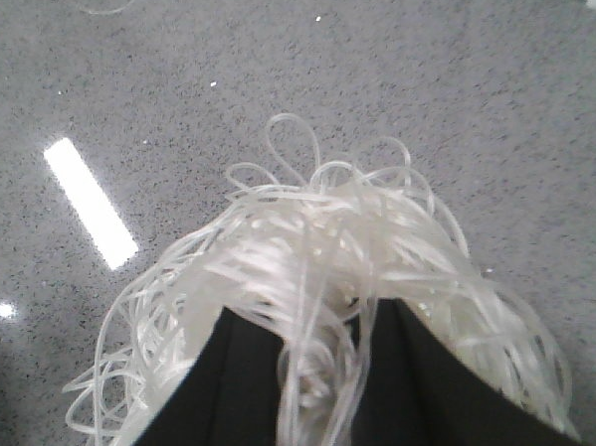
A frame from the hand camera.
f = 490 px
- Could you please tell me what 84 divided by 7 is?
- 84 divided by 7 is 12.
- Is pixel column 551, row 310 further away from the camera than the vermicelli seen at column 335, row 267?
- Yep
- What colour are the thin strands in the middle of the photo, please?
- Translucent white
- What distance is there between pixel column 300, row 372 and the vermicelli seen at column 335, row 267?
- Around 31 mm
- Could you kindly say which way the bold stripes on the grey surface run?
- It has no stripes; it's speckled.
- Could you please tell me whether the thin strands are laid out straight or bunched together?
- The strands are bunched together in a loose, looping bundle.
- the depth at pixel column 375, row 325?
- Around 100 mm
